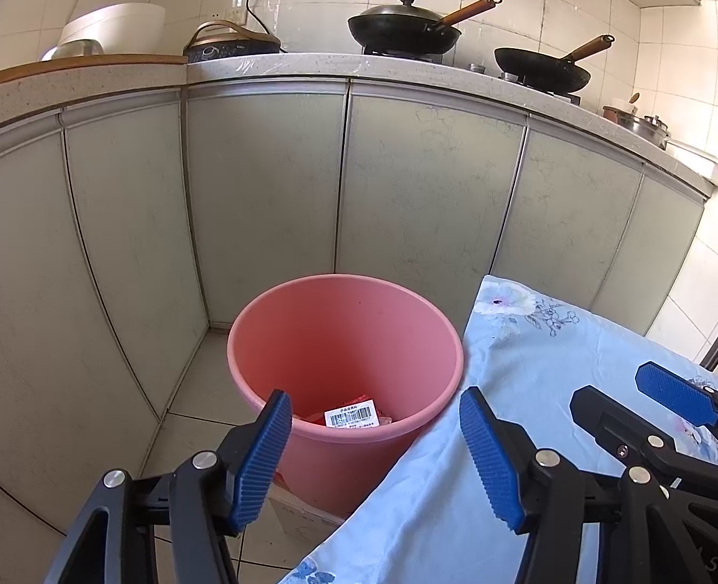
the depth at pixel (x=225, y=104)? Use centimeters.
61.2 centimeters.
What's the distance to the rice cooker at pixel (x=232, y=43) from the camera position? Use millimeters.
637 millimeters.
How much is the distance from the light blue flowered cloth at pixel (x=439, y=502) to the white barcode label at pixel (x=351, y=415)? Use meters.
0.095 meters.
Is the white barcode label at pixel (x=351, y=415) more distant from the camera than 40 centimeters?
Nope.
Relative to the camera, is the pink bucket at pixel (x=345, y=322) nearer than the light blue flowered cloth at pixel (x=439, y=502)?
Nope.
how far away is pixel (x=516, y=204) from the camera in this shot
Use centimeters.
71.9 centimeters.
